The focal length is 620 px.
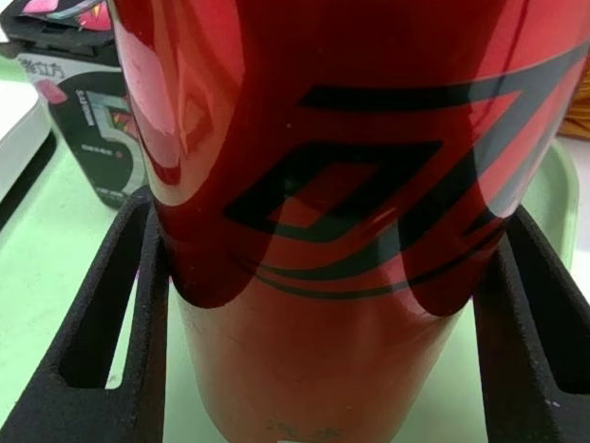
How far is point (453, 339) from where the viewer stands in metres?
0.174

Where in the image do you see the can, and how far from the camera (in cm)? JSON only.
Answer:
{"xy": [332, 165], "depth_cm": 7.4}

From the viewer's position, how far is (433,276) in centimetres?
9.7

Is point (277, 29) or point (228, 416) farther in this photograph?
point (228, 416)

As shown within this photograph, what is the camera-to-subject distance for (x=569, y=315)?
104mm

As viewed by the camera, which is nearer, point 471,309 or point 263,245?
point 263,245

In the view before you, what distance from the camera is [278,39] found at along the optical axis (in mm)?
63

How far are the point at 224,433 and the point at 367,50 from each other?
0.396ft

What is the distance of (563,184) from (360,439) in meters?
0.102

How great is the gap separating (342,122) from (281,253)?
2.6 centimetres

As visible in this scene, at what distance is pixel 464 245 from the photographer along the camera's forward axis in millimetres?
95

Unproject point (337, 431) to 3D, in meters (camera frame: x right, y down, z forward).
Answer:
(0.009, 0.045, 0.134)

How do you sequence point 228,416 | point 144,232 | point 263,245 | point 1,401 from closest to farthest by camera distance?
1. point 263,245
2. point 144,232
3. point 228,416
4. point 1,401

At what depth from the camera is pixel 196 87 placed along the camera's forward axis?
7.2 cm

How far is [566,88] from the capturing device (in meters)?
0.077

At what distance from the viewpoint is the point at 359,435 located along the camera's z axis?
0.452 ft

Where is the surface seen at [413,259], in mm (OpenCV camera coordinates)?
(17, 6, 91)
